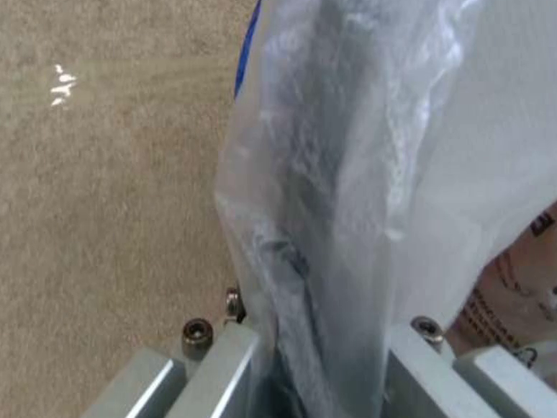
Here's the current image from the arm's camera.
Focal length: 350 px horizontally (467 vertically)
What distance is the point at [6, 254] from the camera at? A rough figure will do. Write numbers in words.
Three hundred eleven millimetres
Which one's nearer, the point at [216, 77] or the point at [157, 241]?
The point at [157, 241]
Is the point at [92, 231] in excess of 740 millimetres from the lens?
No
what is distance of the point at [14, 331] to the camera
A rough figure will do. Write numbers in words.
Two hundred ninety-eight millimetres
